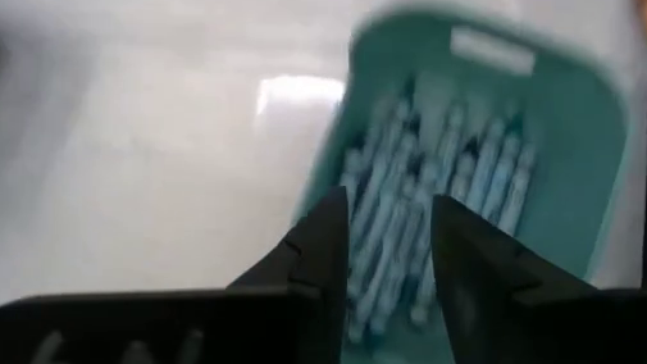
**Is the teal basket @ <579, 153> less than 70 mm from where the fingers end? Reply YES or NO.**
NO

